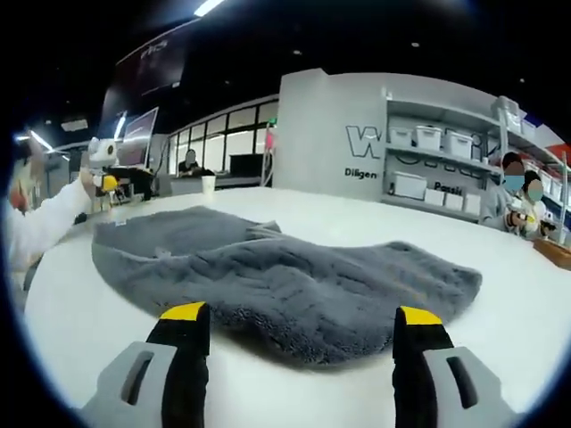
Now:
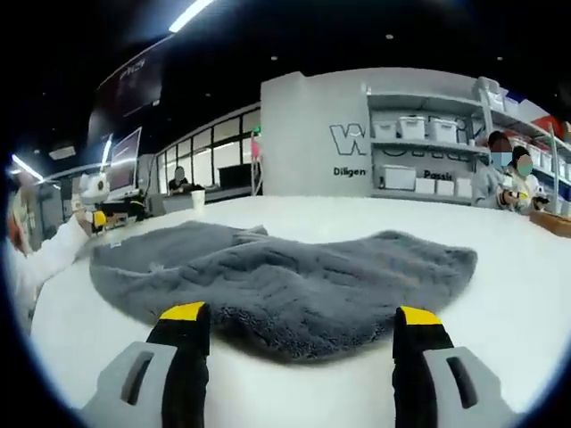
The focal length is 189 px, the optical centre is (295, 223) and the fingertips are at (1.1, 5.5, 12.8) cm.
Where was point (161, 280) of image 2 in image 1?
[168, 267]
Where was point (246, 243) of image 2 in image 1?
[260, 239]
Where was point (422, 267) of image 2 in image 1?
[430, 284]
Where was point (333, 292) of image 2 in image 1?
[345, 299]
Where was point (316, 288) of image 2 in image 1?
[330, 294]
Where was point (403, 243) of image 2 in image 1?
[413, 256]
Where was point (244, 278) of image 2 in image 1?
[258, 277]
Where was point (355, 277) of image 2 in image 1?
[367, 286]
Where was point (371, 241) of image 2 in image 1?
[382, 250]
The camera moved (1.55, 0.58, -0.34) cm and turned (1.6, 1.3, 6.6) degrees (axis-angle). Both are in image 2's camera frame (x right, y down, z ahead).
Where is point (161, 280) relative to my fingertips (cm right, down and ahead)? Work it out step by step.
Match in image 1: (168, 267)
Lens distortion: too large to triangulate
Depth ≈ 17.1 cm
Right of the camera ≈ -15.5 cm
Down from the camera ≈ 6.6 cm
Offset = (right, down, depth) − fingertips = (-15.5, 6.6, 17.1) − (1.1, 5.5, 12.8) = (-16.6, 1.1, 4.3) cm
Between the fingers? no
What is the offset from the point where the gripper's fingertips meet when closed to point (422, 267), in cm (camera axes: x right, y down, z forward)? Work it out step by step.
Match in image 1: (430, 284)
Lens distortion: too large to triangulate
Depth ≈ 18.0 cm
Right of the camera ≈ 14.7 cm
Down from the camera ≈ 5.2 cm
Offset = (right, down, depth) − fingertips = (14.7, 5.2, 18.0) − (1.1, 5.5, 12.8) = (13.6, -0.3, 5.2) cm
Between the fingers? no
